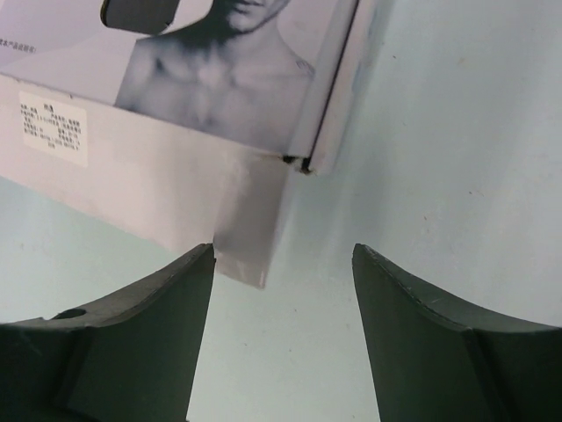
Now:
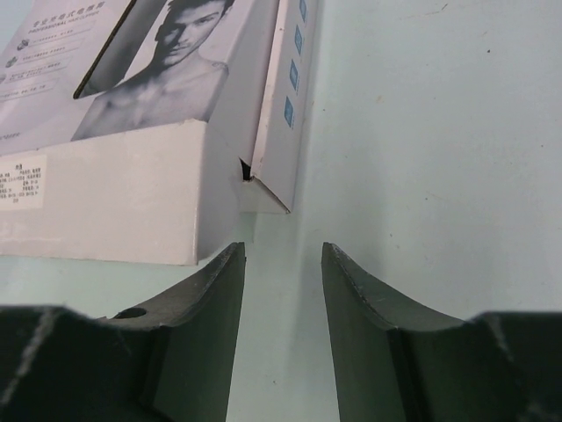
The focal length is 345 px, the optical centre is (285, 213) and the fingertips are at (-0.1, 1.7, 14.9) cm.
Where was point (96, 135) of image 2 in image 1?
[149, 114]
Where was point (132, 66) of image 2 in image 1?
[184, 3]
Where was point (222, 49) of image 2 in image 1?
[310, 39]
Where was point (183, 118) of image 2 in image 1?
[263, 144]
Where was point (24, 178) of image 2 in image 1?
[58, 125]
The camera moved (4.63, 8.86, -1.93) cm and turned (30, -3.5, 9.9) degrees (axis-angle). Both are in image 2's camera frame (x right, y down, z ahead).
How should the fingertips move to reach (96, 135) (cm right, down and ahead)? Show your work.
Match in image 1: (149, 114)
Lens distortion: small
Without the rotation = (149, 114) rotated by (-30, 3.5, -9.9) degrees = (173, 321)
Disparity in y = 321 - 135 = 186 px
Pixels from centre = 321 - 213 = 108 px
Depth = (focal length · move down - pixels from centre · move ahead) / disparity = (345 · 8.86 - 108 · (-1.93)) / 186 = (3056.7 - (-208.44)) / 186 = 3265.14 / 186 = 17.6 cm
Right of the camera ≈ -9.8 cm
Down from the camera ≈ -4.0 cm
Offset = (right, down, depth) - fingertips = (-9.8, -4.0, 17.6) - (-0.1, 1.7, 14.9) = (-9.7, -5.7, 2.7) cm
Between the fingers? no
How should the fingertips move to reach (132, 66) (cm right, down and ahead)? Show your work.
Match in image 1: (184, 3)
Lens distortion: small
Without the rotation = (184, 3) rotated by (-30, 3.5, -9.9) degrees = (204, 221)
Disparity in y = 221 - 66 = 155 px
Pixels from centre = 221 - 213 = 8 px
Depth = (focal length · move down - pixels from centre · move ahead) / disparity = (345 · 8.86 - 8 · (-1.93)) / 155 = (3056.7 - (-15.44)) / 155 = 3072.14 / 155 = 19.8 cm
Right of the camera = (x - centre x) · depth / focal length = (132 - 285) · 19.8 / 345 = -8.8 cm
Down from the camera = (y - centre y) · depth / focal length = (66 - 213) · 19.8 / 345 = -8.4 cm
Offset = (right, down, depth) - fingertips = (-8.8, -8.4, 19.8) - (-0.1, 1.7, 14.9) = (-8.7, -10.1, 4.9) cm
Between the fingers? no
